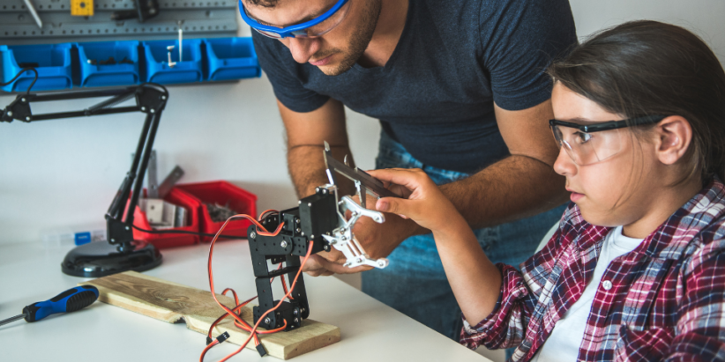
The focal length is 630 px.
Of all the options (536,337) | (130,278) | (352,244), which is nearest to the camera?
(352,244)

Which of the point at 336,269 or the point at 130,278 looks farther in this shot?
the point at 130,278

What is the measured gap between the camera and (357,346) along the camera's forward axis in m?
1.15

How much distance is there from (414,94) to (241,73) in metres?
0.67

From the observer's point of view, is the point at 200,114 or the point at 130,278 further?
the point at 200,114

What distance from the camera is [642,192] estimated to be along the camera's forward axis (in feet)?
3.57

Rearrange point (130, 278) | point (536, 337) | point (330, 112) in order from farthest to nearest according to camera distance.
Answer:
point (330, 112) > point (130, 278) > point (536, 337)

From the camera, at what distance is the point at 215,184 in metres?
2.15

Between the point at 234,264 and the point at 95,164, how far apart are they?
669mm

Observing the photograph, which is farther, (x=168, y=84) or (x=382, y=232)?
(x=168, y=84)

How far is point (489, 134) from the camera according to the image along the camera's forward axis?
5.50ft

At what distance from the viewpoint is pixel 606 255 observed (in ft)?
4.00

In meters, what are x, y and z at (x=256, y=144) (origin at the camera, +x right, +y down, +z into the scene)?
(-0.38, -0.13, 2.23)

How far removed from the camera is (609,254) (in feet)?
3.97

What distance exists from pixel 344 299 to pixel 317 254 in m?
0.17

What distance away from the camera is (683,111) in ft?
3.40

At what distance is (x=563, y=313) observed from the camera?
1.21 meters

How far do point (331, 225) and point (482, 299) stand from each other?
40cm

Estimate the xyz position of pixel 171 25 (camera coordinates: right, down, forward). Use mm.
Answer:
(-621, -507, 2026)

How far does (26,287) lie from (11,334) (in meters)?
0.32

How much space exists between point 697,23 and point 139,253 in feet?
8.59

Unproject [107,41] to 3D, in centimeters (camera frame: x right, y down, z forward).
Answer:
(-77, -42, 188)

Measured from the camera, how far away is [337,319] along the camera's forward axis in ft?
4.20
